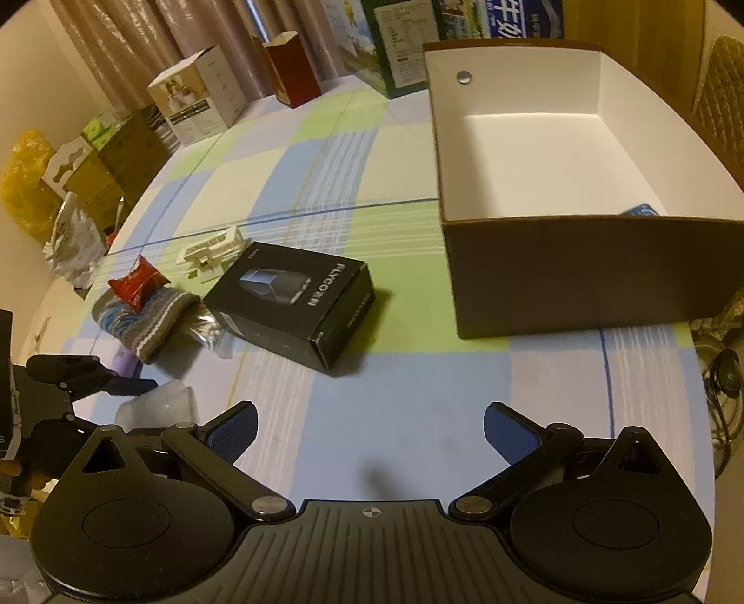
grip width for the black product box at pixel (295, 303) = 9 centimetres
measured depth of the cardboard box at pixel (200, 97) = 53 centimetres
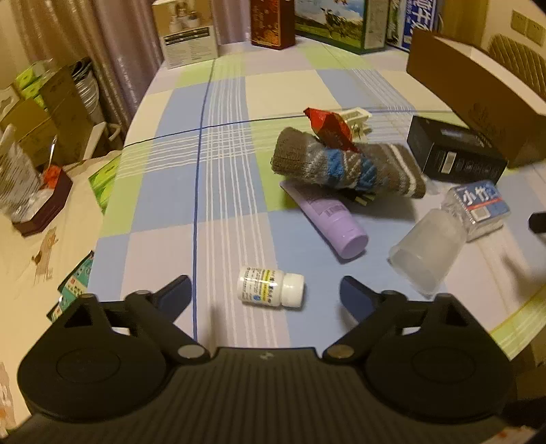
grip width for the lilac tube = 3 centimetres
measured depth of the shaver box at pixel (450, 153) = 23 centimetres
